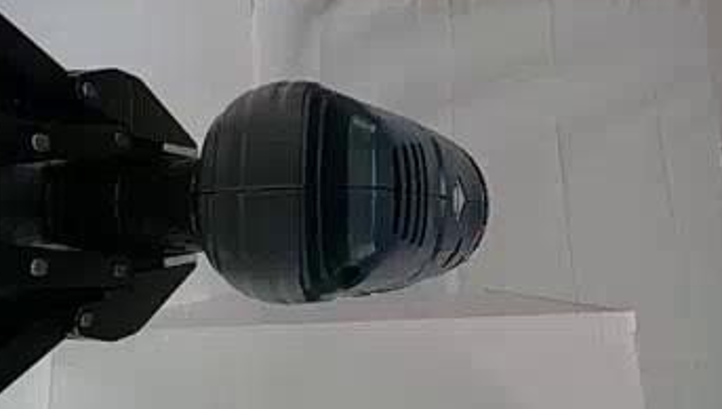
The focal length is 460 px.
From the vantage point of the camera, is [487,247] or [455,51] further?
[455,51]

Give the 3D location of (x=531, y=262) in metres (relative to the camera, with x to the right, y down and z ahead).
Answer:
(0.340, 0.115, 0.892)

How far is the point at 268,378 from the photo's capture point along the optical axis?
309 millimetres

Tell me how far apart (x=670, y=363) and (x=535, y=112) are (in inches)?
22.25

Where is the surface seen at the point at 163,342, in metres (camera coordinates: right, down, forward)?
(-0.134, 0.094, 0.313)

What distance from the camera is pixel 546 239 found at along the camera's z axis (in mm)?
899

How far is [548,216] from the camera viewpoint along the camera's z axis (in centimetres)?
90.8

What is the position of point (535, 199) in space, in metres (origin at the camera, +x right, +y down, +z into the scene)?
(0.357, -0.011, 0.913)

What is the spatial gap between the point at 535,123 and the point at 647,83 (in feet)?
0.898

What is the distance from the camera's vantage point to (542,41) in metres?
0.972

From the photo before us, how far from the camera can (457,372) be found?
0.309m

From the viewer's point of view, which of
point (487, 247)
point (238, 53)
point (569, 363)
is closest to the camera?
point (569, 363)

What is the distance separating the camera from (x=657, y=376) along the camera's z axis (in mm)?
859

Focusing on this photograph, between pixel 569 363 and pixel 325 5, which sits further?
pixel 325 5

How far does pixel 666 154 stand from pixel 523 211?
34.2 centimetres

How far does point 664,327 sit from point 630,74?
1.754 ft

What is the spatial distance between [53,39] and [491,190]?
763 millimetres

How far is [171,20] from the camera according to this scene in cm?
54.3

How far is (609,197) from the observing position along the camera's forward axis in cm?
91.6

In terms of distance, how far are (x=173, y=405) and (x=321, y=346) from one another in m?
0.105

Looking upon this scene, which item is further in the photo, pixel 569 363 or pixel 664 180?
pixel 664 180

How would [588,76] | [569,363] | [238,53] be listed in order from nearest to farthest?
[569,363], [238,53], [588,76]

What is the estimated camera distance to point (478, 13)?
981 mm
